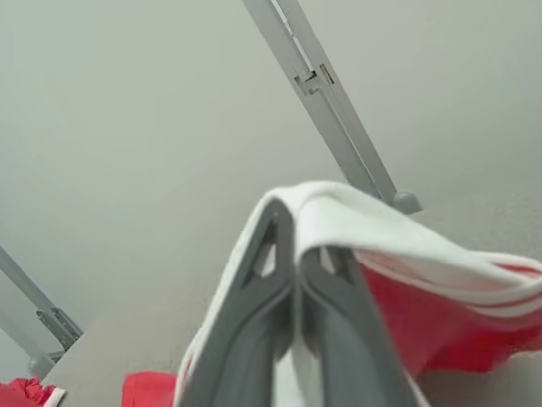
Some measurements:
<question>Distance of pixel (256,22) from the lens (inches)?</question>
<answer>30.3 inches</answer>
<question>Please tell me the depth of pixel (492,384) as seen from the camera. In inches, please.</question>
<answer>12.7 inches</answer>
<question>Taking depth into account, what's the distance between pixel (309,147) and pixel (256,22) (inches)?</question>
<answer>9.0 inches</answer>
